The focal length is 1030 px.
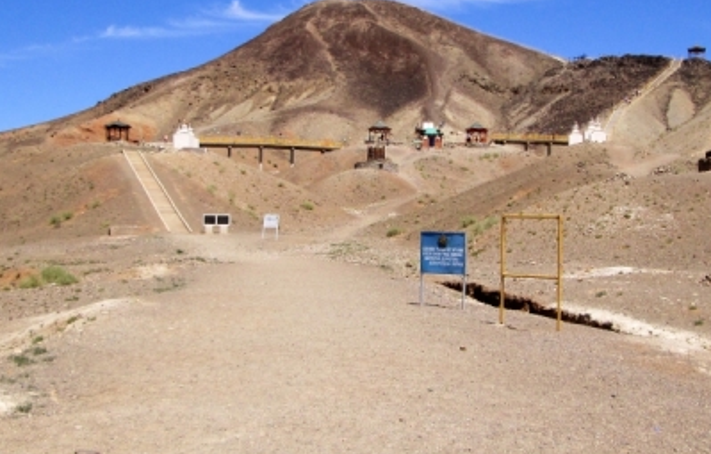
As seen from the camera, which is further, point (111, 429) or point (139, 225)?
point (139, 225)

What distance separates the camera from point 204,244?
128ft

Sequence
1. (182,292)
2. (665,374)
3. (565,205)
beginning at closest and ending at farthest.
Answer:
(665,374), (182,292), (565,205)

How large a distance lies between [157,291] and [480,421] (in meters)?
14.5

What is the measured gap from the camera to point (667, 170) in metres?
43.6

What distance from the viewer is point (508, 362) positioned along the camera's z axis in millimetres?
13397

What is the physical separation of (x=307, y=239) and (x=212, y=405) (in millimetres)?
34166

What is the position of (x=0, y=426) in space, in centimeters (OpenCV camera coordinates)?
(-312, 175, 933)

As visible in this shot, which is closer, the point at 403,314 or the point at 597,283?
the point at 403,314

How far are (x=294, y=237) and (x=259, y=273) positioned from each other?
18.5 metres

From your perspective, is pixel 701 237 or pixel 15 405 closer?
pixel 15 405

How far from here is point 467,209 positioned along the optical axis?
155 ft

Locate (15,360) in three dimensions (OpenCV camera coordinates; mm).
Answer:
(-4477, 1753, 13899)

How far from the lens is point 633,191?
3529 centimetres

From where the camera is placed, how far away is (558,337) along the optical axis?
16342 millimetres

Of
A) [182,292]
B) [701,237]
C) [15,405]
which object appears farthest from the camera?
[701,237]

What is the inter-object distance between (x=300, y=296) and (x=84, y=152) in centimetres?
5043

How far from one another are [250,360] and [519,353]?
3743 mm

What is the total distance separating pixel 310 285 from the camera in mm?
23453

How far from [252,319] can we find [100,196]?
35.7 meters

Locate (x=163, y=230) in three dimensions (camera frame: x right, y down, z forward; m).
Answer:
(-8.40, 0.14, 45.60)

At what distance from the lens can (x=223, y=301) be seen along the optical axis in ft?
65.7

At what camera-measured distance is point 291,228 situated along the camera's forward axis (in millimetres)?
50696
